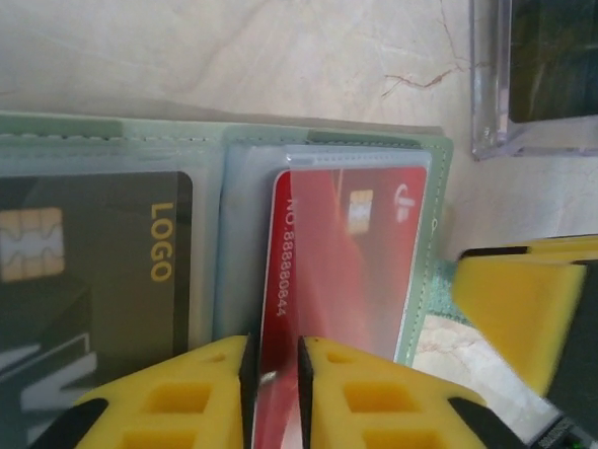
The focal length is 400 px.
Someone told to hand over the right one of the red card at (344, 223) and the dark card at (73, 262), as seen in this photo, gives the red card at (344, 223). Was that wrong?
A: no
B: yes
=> A
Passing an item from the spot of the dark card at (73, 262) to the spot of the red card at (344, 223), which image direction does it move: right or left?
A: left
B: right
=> B
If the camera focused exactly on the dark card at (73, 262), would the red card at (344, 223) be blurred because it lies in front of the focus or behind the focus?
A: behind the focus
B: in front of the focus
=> A
